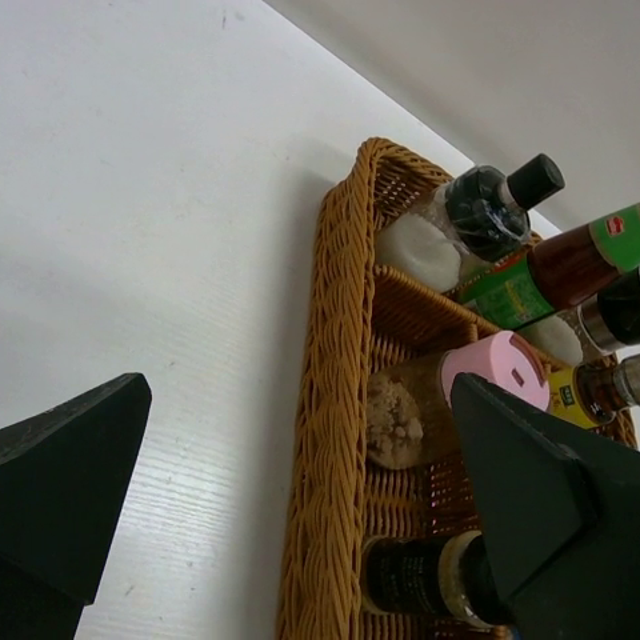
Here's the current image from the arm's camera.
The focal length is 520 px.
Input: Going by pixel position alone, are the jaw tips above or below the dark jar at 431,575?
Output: The jaw tips appear above the dark jar at 431,575 in the picture.
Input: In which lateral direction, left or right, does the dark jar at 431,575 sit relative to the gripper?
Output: I'd say right.
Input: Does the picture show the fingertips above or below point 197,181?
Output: The fingertips appear below point 197,181 in the picture.
